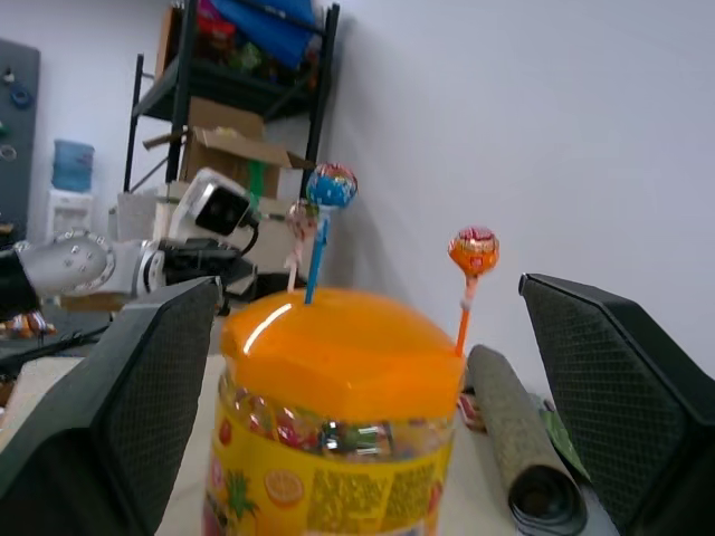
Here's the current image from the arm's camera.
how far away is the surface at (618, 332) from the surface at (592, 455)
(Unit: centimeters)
About 2.2 centimeters
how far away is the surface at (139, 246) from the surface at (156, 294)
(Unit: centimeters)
About 34.4 centimeters
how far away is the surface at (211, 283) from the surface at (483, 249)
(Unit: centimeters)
About 20.1 centimeters
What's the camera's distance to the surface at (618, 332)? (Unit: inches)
About 2.7 inches
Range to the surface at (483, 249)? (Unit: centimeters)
About 26.6 centimeters
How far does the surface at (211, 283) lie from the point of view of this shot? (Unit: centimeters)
About 9.9 centimeters
